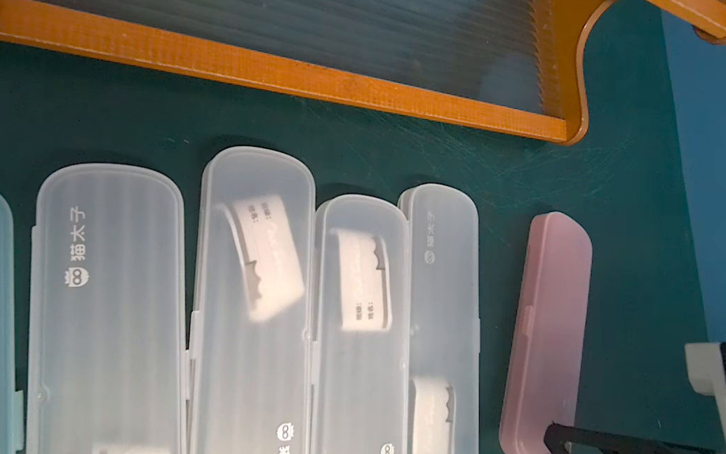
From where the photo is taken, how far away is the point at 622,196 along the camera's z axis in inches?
21.83

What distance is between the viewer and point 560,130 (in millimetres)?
459

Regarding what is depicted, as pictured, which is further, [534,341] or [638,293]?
[638,293]

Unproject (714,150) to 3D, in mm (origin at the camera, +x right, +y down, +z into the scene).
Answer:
(442, -94, 641)

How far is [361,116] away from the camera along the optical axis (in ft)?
1.154

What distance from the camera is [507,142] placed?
44.8cm

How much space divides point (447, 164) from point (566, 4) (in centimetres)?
20.2

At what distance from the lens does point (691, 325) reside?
24.40 inches

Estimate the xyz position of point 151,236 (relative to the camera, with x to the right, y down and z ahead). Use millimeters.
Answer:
(-115, 5, 246)

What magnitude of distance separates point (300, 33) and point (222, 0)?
0.057 m

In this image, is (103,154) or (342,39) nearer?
(103,154)

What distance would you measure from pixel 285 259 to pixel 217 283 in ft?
0.148

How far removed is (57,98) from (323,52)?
170mm

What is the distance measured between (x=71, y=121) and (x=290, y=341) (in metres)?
0.173

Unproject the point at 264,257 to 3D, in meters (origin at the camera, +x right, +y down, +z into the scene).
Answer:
(-0.062, 0.017, 0.286)

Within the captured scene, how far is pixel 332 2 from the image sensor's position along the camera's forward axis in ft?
1.089

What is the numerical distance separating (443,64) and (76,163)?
0.283 m

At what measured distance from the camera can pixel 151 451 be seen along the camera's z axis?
244mm

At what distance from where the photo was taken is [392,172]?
0.366m

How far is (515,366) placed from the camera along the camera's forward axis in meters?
0.425

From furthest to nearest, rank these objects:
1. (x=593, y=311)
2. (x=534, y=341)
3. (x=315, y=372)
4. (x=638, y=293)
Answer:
(x=638, y=293)
(x=593, y=311)
(x=534, y=341)
(x=315, y=372)

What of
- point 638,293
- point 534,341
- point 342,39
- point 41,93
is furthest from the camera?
point 638,293

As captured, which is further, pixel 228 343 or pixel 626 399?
pixel 626 399
